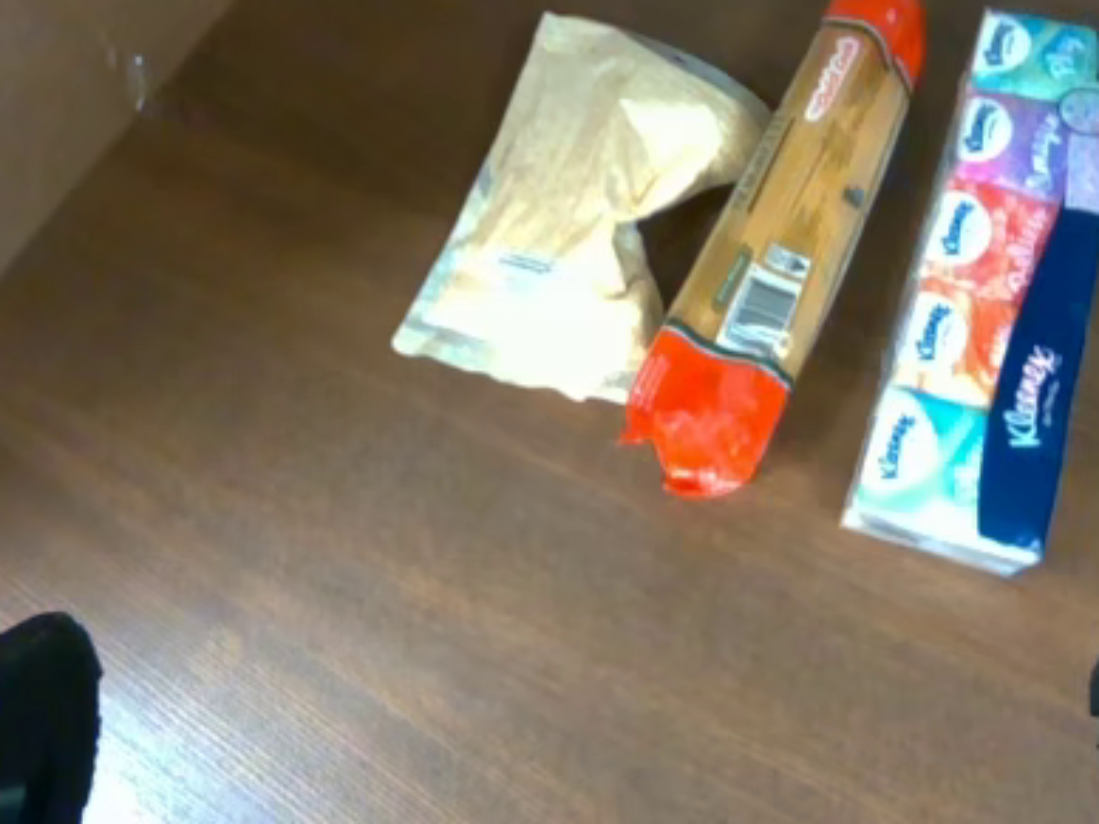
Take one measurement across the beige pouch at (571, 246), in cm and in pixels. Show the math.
True span ≈ 19.6 cm
Endpoints: (509, 381), (665, 47)
Apparent span = √((665 − 509)² + (381 − 47)²) = 369 px
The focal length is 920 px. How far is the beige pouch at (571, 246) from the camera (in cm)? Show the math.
Depth = focal length × true span / apparent span = 920 × 19.6 / 369 = 48.9 cm
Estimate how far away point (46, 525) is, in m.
0.465
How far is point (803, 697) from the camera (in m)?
0.384
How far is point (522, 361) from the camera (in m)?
0.456
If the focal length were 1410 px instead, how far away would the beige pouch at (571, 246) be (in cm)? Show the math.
Depth = focal length × true span / apparent span = 1410 × 19.6 / 369 = 74.9 cm
